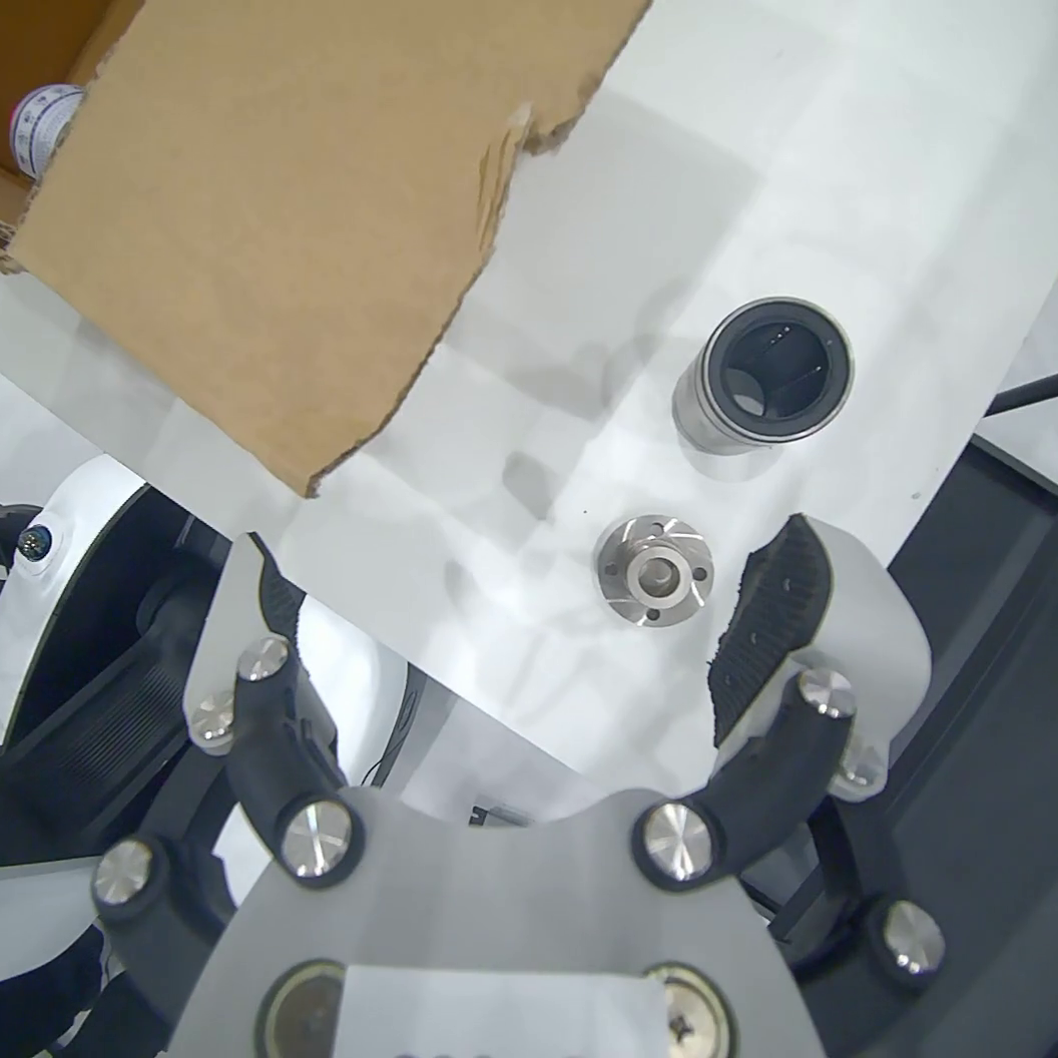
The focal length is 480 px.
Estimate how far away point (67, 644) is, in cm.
61.3
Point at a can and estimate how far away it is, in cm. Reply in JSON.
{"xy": [48, 110], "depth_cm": 21.5}
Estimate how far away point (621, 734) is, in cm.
25.0
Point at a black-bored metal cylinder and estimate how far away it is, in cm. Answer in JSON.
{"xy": [763, 376], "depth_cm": 21.9}
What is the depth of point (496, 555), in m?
0.259
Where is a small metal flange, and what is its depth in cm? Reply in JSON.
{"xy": [653, 585], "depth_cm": 23.2}
